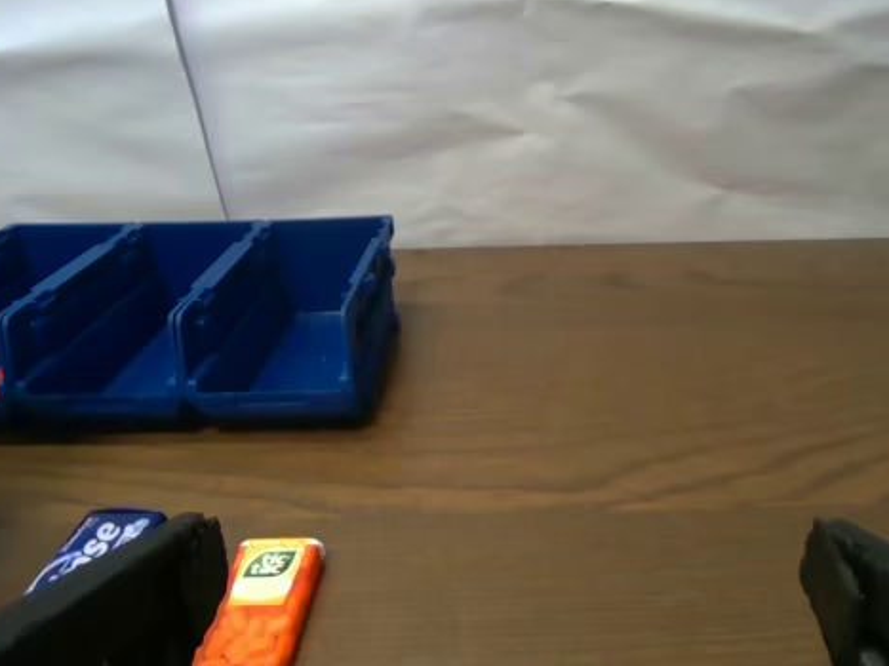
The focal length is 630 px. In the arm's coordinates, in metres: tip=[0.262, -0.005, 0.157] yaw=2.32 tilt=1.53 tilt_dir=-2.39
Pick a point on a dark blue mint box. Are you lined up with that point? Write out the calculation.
Dark blue mint box: at (111, 526)
Where the gripper would land if it went straight down: below the picture
Error right in the picture ≈ -0.194 m
Error up in the picture ≈ 0.122 m
Picture right, in the arm's axes = (cos(yaw), sin(yaw)) = (cos(2.32), sin(2.32)) = (-0.681, 0.732)
Picture up, in the arm's axes = (-sin(yaw), cos(yaw)) = (-0.732, -0.681)
Move = error right * picture right + error up * picture up = -0.194 * (-0.681, 0.732) + 0.122 * (-0.732, -0.681) = (0.043, -0.225) m
Target = tip + move = (0.262, -0.005) + (0.043, -0.225) = (0.305, -0.230) m
Distance to move = sqrt(0.043^2 + (-0.225)^2) = 0.229 m
Lined up (within 0.02 m)? 0.229 >= 0.02, so no
